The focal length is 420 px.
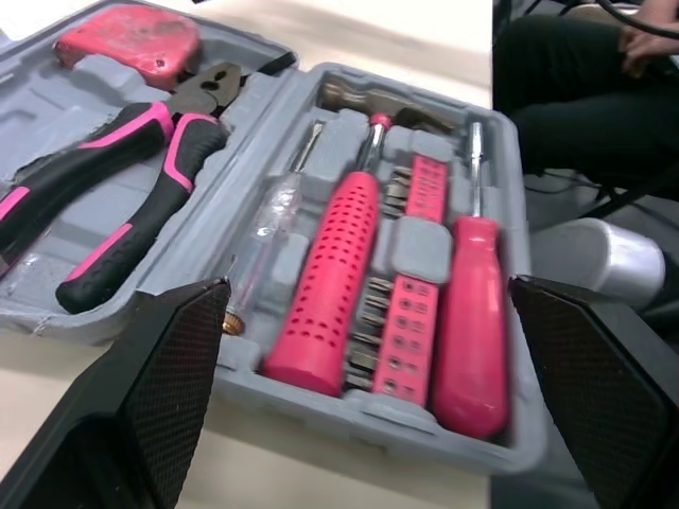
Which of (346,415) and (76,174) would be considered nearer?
(346,415)

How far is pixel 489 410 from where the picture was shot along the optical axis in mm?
121

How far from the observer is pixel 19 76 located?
19.0 cm

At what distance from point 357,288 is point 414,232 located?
36 millimetres

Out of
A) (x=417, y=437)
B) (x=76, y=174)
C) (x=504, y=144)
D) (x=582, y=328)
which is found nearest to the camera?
(x=582, y=328)

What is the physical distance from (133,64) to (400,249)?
0.537 feet

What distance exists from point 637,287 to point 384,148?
0.18 m

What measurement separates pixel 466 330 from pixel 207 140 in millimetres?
131

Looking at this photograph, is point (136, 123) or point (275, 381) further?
point (136, 123)

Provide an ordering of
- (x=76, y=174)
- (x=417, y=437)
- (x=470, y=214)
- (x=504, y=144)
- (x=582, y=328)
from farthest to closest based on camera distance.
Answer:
(x=504, y=144), (x=470, y=214), (x=76, y=174), (x=417, y=437), (x=582, y=328)

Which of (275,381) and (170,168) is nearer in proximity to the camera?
(275,381)

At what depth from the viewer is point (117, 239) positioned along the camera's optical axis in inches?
5.34

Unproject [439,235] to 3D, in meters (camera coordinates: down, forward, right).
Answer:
(-0.007, 0.168, 0.040)

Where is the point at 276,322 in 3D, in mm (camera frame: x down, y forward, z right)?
(23, 140, -22)

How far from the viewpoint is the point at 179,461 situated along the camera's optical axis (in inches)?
2.81

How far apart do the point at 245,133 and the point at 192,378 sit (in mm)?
140

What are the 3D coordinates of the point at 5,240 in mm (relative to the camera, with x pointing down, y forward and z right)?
(-4, 133, -108)

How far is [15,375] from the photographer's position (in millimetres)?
119

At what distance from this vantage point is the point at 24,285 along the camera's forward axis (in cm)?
13.1

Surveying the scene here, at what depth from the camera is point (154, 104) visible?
0.18 meters

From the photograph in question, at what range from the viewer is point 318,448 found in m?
0.12

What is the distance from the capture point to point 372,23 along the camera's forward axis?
33.3 centimetres

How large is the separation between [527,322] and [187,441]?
77mm
